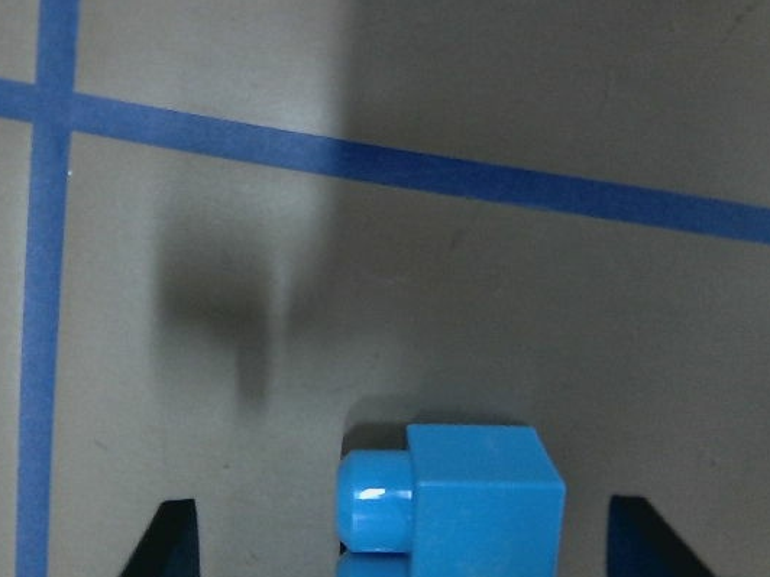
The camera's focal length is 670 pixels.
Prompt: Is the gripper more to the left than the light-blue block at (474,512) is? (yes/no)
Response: Yes.

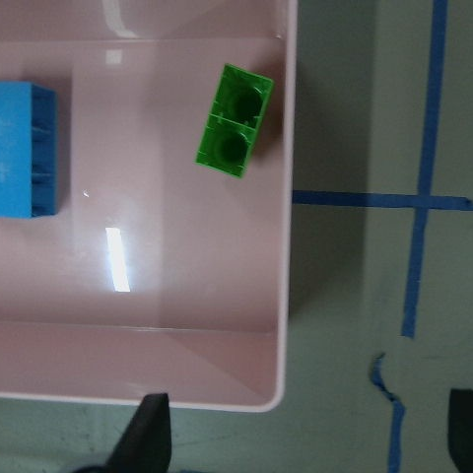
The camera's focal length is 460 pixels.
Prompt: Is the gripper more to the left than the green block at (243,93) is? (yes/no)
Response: No.

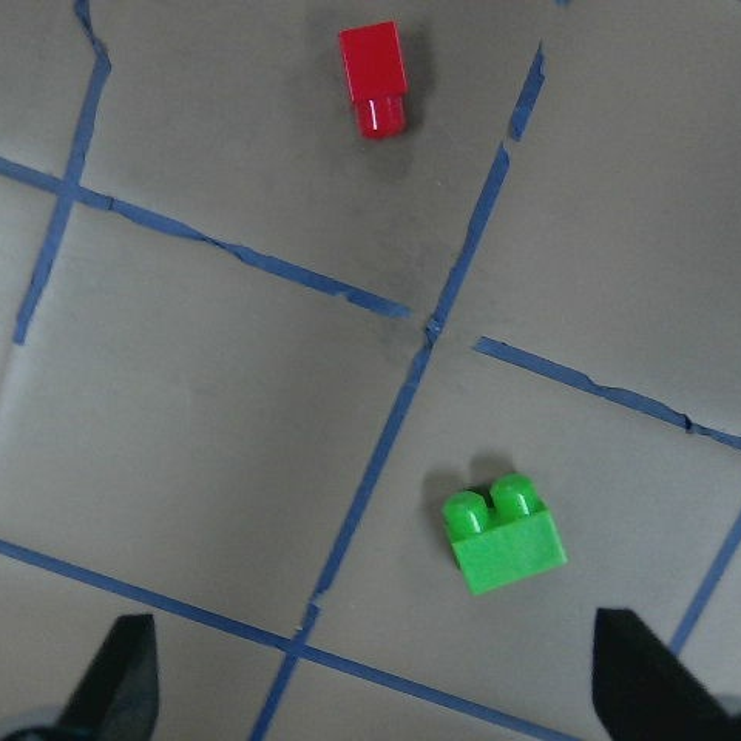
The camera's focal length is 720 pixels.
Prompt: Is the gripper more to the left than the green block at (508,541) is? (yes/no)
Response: Yes.

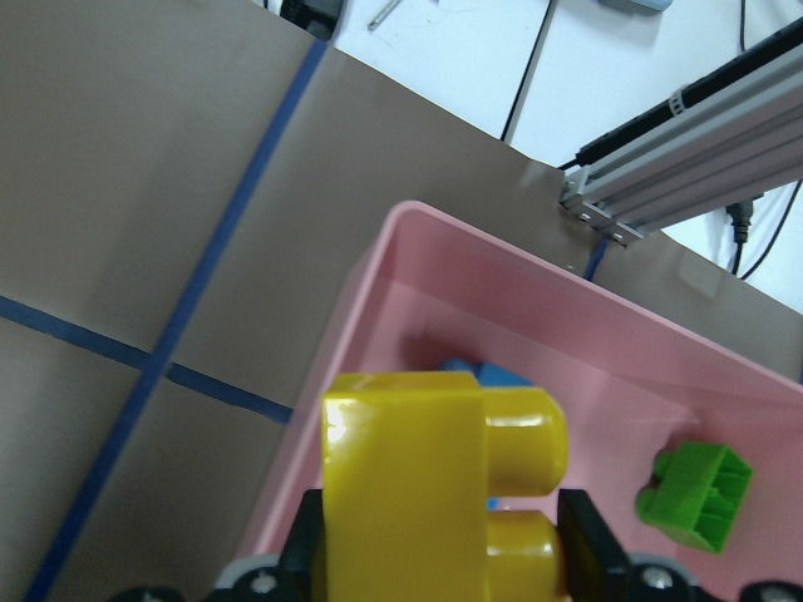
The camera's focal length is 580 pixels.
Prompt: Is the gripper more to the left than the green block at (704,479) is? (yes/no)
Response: Yes.

